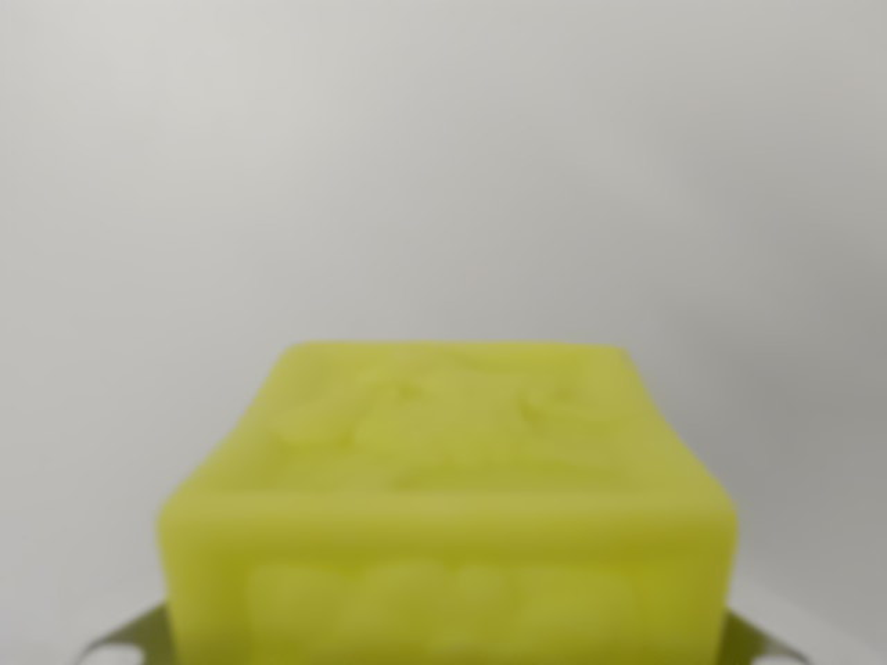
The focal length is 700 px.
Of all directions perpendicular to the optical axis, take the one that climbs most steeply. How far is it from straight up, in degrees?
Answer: 75 degrees
